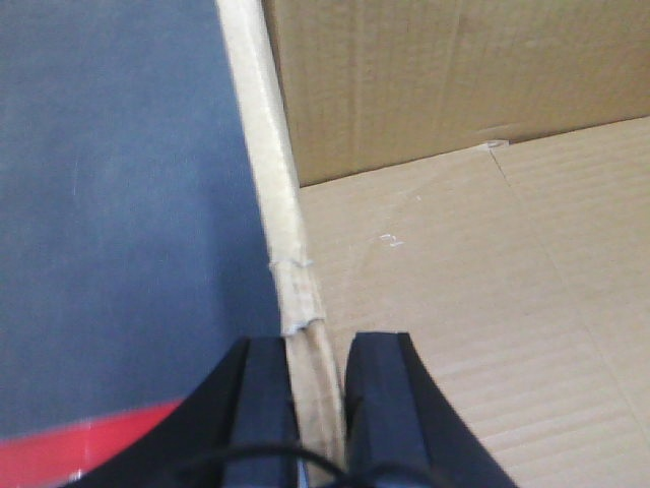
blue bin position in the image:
no blue bin in view
the carton seen at (457,305) distance from viewpoint:
29 centimetres
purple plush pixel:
not visible
